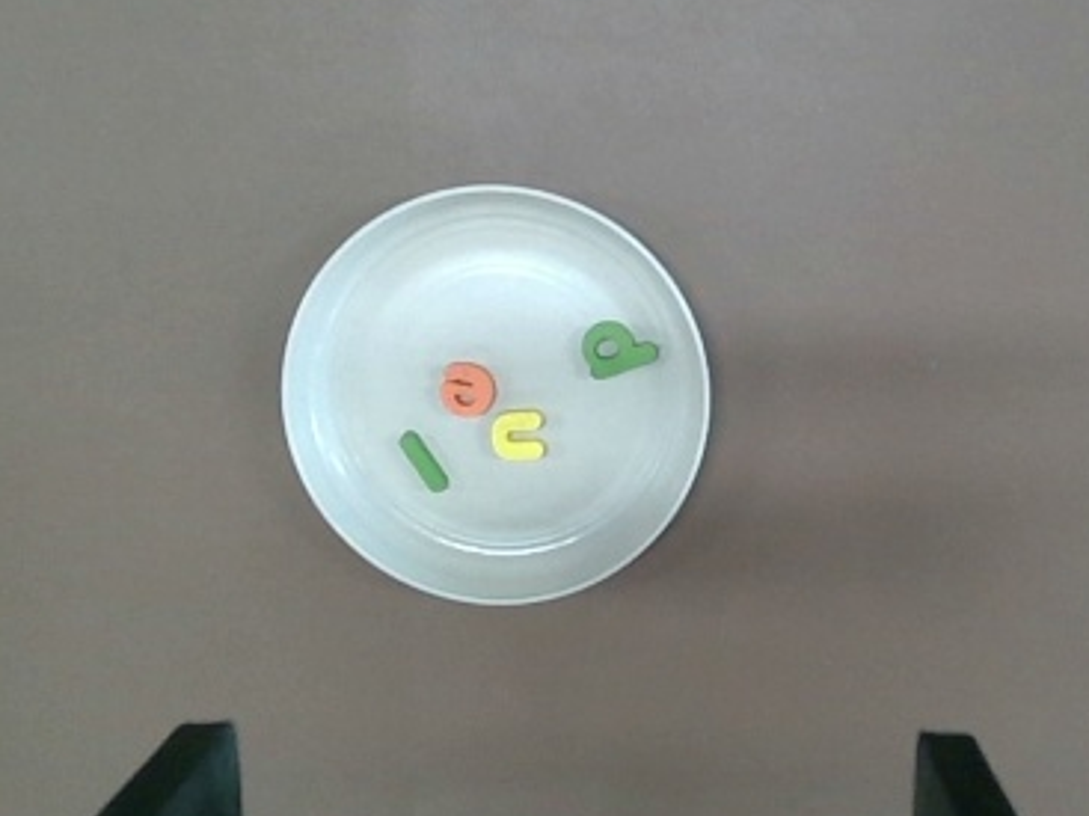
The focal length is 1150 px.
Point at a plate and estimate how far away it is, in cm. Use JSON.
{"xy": [494, 375], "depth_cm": 55.0}
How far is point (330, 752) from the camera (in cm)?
58.7
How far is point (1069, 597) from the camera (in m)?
0.564
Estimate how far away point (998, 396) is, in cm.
54.9
